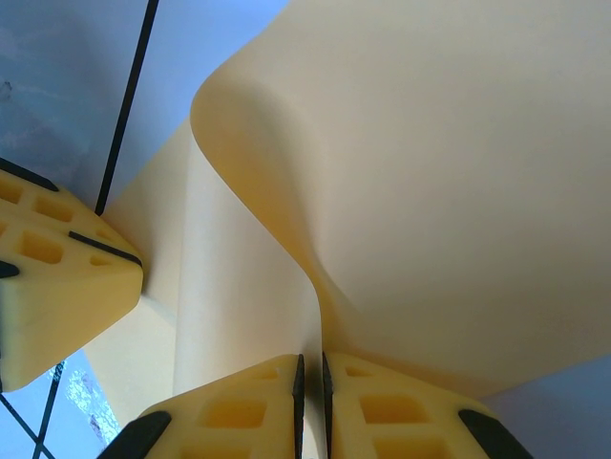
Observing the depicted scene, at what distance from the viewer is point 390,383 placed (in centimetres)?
7.2

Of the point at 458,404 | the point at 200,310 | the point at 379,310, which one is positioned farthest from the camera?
the point at 200,310

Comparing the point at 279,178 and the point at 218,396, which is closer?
the point at 218,396

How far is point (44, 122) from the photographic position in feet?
0.434

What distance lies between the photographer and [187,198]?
0.105 m

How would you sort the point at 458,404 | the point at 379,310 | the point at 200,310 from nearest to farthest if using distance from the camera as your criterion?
the point at 458,404 < the point at 379,310 < the point at 200,310

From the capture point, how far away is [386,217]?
0.270ft

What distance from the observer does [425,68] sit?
7.5 cm

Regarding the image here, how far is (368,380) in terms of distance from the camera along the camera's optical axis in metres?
0.074

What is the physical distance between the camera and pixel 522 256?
72 millimetres

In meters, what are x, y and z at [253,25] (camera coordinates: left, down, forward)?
(0.013, -0.050, 0.091)

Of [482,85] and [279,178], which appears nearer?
[482,85]

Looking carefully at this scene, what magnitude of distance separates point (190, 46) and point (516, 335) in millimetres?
104

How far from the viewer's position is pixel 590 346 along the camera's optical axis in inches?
2.70

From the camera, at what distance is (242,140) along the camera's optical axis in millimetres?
96

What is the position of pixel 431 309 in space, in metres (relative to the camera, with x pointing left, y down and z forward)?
(-0.027, 0.016, 0.080)

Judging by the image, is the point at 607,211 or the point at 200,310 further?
the point at 200,310

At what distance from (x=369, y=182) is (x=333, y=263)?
0.021 meters

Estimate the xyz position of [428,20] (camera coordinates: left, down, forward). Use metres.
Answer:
(-0.024, -0.042, 0.073)

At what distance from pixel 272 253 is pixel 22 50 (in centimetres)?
12.1

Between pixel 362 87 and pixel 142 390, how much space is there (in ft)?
0.386

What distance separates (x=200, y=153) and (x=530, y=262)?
8.2 cm

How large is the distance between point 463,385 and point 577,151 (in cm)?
5.1
